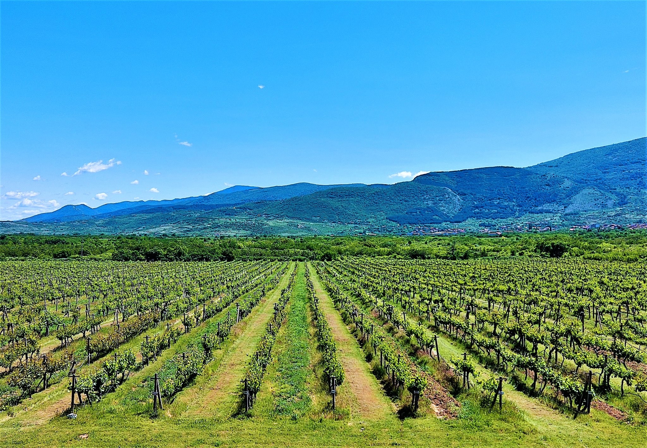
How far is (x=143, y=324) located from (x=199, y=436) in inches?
626

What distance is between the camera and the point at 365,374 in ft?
55.8

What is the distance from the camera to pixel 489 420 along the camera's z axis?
489 inches

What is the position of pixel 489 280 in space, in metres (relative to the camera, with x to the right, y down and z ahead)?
(21.81, 7.45, 46.91)

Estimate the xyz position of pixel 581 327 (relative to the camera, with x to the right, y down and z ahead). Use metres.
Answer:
(18.31, 7.31, 25.31)

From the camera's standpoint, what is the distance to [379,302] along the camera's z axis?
35.7 meters

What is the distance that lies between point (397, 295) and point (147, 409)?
28.8m

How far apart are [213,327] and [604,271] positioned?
182 ft

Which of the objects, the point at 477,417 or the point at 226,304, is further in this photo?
the point at 226,304

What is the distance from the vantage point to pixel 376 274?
54.9 meters

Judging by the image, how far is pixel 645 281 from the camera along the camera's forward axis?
41.6 m

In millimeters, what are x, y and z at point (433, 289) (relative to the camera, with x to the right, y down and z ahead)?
(11951, 7136, 38875)

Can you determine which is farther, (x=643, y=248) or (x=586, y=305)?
(x=643, y=248)

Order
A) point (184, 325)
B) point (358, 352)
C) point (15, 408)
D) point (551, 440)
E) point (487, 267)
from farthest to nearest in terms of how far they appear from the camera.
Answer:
point (487, 267) → point (184, 325) → point (358, 352) → point (15, 408) → point (551, 440)

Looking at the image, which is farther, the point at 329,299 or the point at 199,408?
the point at 329,299

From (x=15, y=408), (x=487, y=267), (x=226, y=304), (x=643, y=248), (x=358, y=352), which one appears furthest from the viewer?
(x=643, y=248)

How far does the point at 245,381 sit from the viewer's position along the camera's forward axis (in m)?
13.3

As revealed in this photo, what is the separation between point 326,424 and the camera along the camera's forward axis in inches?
485

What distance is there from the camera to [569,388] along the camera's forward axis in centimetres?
1305

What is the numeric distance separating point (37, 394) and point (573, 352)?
79.8 ft

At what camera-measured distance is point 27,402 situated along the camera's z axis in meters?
13.9

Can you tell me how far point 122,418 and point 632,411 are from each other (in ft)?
60.4

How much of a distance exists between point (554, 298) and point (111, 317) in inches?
1562
